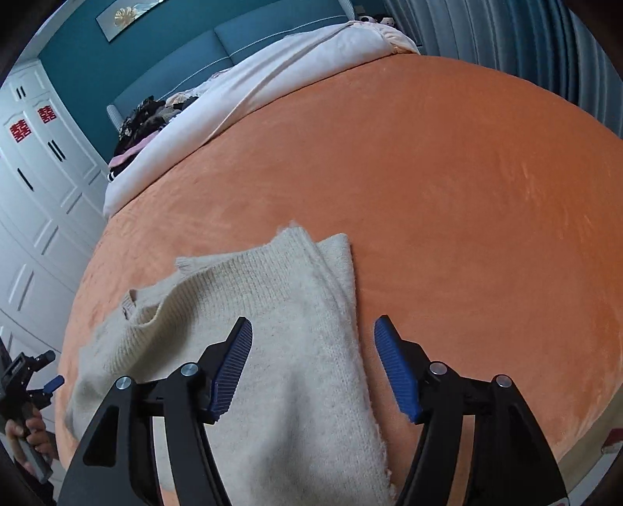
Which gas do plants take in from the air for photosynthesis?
Carbon dioxide
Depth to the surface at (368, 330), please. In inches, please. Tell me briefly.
7.1 in from the camera.
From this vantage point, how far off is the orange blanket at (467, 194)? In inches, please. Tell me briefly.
8.8 in or so.
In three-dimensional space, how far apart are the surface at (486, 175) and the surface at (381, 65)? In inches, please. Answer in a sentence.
I'd say 35.6 in.
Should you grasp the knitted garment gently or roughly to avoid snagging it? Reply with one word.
Gently
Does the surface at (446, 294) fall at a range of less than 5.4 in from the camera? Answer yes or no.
No.
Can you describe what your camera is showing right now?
Two black gripper fingers with blue pads reach toward a cream knitted garment on an orange bed cover, with a folded-back white and pink cover, a pile of clothes, white wardrobes and part of another hand-held gripper also in view.
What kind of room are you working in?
I'm in a bedroom, in front of a large bed.
